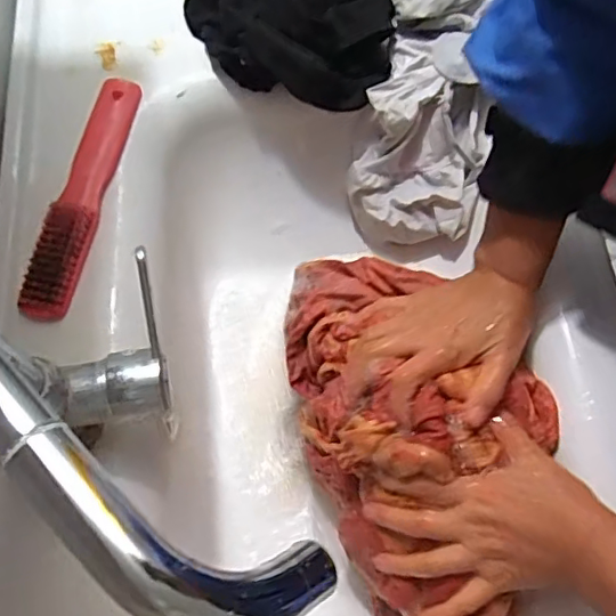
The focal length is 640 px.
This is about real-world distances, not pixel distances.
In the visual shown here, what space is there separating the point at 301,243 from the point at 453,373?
0.237 m

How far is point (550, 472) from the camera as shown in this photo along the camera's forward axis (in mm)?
413

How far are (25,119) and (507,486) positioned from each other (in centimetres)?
45.2

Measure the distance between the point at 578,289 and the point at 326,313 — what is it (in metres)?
0.197

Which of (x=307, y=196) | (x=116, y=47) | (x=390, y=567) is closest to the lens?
(x=390, y=567)

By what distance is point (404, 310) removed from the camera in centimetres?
48.7

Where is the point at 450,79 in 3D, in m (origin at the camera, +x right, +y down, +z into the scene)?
(0.118, -0.190, 0.535)

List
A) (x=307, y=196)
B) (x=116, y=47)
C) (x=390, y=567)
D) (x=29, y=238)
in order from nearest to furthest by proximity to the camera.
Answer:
1. (x=390, y=567)
2. (x=29, y=238)
3. (x=116, y=47)
4. (x=307, y=196)

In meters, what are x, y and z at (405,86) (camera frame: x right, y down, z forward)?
(0.081, -0.184, 0.535)

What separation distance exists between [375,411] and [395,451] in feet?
0.099

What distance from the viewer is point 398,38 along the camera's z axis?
55.2cm

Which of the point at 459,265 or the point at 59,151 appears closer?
the point at 59,151

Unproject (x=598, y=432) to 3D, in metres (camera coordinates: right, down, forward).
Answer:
(0.212, 0.091, 0.460)

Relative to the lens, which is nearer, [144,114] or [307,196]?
[144,114]

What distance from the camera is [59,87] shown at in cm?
53.4

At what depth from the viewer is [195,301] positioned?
593mm

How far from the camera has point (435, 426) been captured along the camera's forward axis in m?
0.428

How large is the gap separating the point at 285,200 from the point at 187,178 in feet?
0.309

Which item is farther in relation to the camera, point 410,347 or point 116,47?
point 116,47

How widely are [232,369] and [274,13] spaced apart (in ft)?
0.987

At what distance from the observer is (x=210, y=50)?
55.6 cm

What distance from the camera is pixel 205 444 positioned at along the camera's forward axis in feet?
1.847

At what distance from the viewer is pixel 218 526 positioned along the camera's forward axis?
53.2 centimetres
